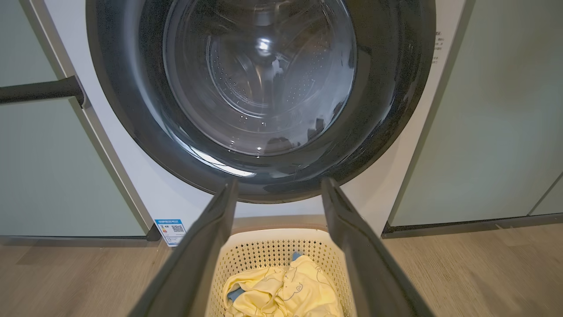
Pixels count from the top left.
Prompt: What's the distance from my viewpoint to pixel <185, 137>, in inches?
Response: Close to 15.2 inches.

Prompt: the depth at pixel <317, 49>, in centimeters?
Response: Depth: 33.1 centimeters.

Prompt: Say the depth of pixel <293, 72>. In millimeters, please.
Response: About 353 millimeters from the camera.

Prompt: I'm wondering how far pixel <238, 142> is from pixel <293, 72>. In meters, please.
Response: ~0.165 meters

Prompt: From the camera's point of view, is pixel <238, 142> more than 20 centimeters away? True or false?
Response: True

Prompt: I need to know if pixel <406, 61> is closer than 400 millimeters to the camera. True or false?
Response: True

